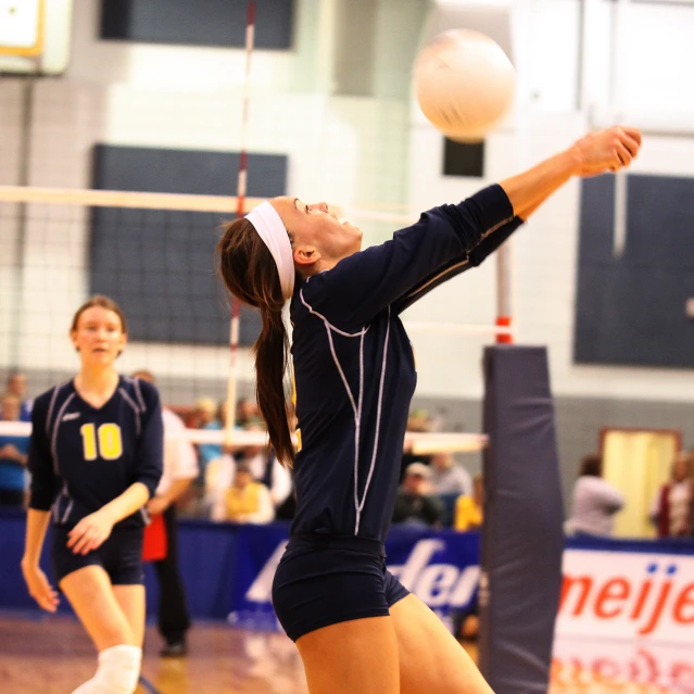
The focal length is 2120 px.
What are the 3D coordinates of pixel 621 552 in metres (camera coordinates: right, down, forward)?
(1.93, 1.44, 14.89)

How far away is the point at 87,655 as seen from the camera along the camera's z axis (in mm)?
11917

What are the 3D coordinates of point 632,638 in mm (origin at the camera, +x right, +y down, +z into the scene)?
(1959, 1996, 14546)

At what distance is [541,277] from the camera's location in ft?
75.3

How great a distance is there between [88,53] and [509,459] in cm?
1474

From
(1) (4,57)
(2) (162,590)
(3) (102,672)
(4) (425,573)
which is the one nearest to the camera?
(3) (102,672)

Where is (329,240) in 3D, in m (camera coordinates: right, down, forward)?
(-0.04, -0.22, 4.38)

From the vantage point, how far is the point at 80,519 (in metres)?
6.88

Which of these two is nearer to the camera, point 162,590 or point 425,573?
point 162,590

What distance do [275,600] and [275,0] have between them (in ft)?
62.4

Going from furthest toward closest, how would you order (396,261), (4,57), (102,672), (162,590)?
(4,57) → (162,590) → (102,672) → (396,261)

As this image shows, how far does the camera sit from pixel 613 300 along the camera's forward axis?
23076mm

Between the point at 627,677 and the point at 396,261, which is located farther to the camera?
the point at 627,677

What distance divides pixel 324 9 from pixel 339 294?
19009mm

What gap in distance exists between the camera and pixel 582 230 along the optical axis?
23.0m

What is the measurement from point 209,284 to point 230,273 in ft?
54.6

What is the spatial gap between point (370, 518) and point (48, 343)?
1695cm

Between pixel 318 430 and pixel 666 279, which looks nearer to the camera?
pixel 318 430

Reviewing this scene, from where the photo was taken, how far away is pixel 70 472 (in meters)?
7.01

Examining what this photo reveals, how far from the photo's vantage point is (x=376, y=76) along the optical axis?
22719 mm

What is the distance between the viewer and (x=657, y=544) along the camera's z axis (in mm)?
14960

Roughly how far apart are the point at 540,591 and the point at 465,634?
522 centimetres

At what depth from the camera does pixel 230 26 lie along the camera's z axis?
2265 cm
